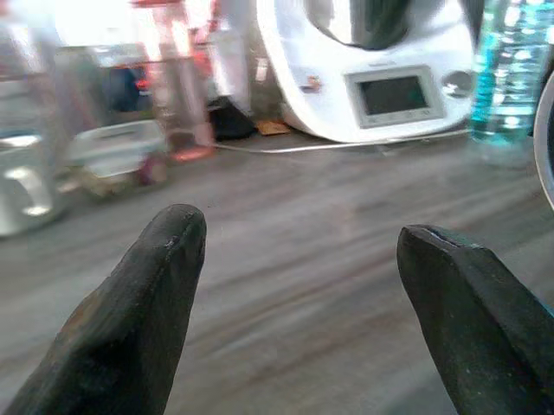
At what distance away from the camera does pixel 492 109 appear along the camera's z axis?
0.444m

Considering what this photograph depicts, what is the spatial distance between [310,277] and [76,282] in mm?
183

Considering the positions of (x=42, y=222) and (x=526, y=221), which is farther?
(x=42, y=222)

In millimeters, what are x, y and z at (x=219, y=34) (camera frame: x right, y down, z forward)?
(-102, -287, 590)

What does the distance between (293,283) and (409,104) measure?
34.6 cm

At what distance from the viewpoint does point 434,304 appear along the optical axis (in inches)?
3.23

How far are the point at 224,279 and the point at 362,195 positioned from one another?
17.3 centimetres

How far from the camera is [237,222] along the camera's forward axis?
0.335 metres

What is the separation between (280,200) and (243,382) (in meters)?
0.213

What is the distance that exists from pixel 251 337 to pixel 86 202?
0.304 m

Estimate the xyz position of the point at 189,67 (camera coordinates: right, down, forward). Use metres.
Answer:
(-0.132, -0.200, 0.508)

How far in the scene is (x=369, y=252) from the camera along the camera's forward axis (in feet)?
0.892

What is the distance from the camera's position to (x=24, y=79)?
0.418m

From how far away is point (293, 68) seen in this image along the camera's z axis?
485 millimetres

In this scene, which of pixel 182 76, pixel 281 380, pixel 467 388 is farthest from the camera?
pixel 182 76

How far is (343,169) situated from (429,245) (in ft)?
1.143

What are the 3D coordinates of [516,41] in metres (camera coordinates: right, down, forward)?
(0.270, -0.187, 0.401)

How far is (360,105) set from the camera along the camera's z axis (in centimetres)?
47.5

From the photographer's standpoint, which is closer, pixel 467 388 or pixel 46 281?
pixel 467 388

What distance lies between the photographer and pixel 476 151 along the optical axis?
0.440m

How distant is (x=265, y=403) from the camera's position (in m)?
0.169

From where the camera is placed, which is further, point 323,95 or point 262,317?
point 323,95

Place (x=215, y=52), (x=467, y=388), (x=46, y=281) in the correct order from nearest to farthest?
(x=467, y=388)
(x=46, y=281)
(x=215, y=52)
